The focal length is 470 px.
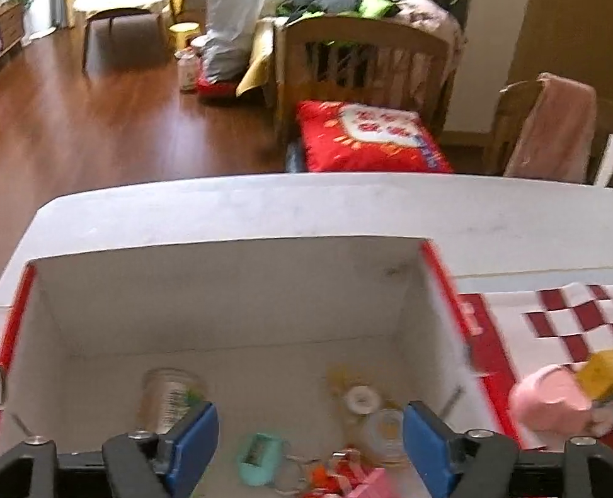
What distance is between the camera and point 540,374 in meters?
0.345

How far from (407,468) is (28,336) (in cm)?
27.0

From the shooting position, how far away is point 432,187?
1.891 feet

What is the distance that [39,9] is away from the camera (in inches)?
136.94

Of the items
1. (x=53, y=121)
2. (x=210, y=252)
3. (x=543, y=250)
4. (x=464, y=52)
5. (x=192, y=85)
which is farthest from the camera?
(x=192, y=85)

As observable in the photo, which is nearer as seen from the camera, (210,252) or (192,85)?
(210,252)

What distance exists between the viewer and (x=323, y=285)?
339 mm

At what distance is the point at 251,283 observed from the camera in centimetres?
32.7

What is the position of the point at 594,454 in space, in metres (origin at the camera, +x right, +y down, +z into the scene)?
(0.062, 0.042, 0.080)

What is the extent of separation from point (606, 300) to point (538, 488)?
44.0 centimetres

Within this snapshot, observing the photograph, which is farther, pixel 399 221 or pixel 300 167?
pixel 300 167

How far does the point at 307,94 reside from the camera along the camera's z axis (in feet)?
5.780

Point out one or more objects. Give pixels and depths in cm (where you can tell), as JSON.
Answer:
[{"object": "box", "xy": [229, 272], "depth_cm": 31.8}, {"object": "clear jar", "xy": [170, 403]}, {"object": "yellow block", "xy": [608, 373], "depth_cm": 31.4}, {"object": "red-and-white cloth", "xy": [594, 310], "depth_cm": 42.1}, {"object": "teal case", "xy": [258, 456], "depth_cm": 28.4}, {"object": "pink toy", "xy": [553, 401], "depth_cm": 32.4}]

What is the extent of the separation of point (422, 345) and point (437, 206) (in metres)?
0.260

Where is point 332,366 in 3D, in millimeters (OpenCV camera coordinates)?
(20, 91, 359)

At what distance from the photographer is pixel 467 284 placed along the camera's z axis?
0.451 meters

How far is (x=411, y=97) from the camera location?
1856 mm

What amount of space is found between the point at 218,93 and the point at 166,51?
1.074 metres
